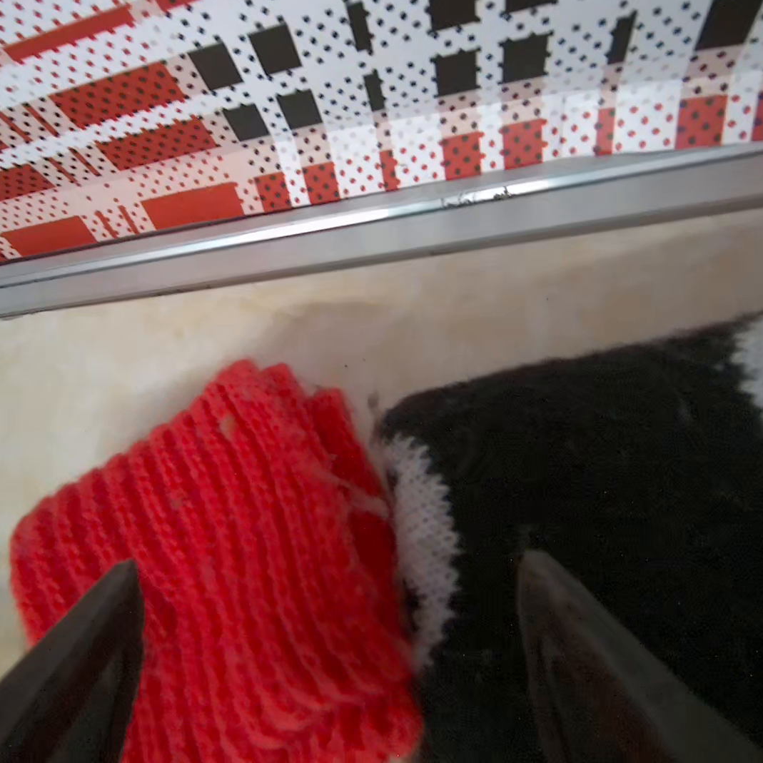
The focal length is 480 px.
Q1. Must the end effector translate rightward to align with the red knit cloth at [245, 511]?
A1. no

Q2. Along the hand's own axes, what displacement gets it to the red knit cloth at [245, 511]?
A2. 25 mm to the left, then 26 mm down, then 47 mm forward

